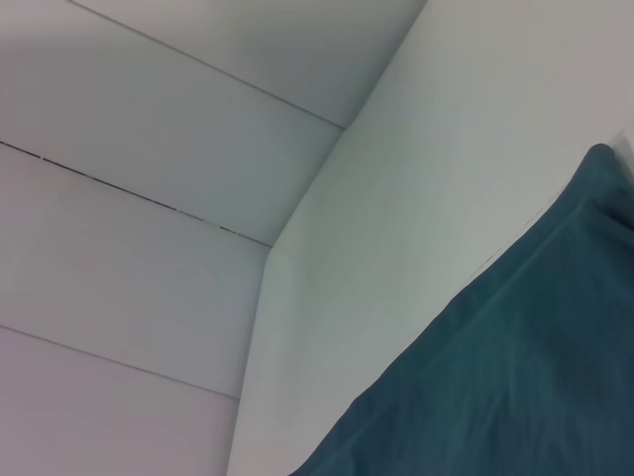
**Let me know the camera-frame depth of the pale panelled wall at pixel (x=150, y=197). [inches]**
The depth of the pale panelled wall at pixel (x=150, y=197) is 50 inches.

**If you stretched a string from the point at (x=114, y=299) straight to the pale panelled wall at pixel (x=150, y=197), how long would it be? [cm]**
As the crow flies, the point at (x=114, y=299) to the pale panelled wall at pixel (x=150, y=197) is 25 centimeters.

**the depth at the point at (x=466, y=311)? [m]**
The point at (x=466, y=311) lies at roughly 0.49 meters from the camera.

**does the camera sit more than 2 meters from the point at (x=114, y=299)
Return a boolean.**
False

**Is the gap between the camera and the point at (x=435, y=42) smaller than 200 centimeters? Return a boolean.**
True

